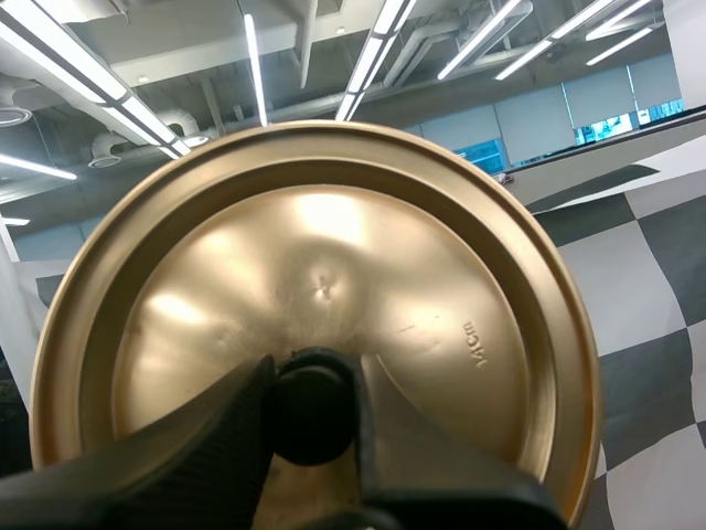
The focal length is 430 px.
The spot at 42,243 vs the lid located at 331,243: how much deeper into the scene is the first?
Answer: 3.96 meters
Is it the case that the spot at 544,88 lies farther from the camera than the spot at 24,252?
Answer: yes
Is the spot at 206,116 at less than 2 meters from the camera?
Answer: no
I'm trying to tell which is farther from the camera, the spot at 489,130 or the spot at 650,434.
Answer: the spot at 489,130
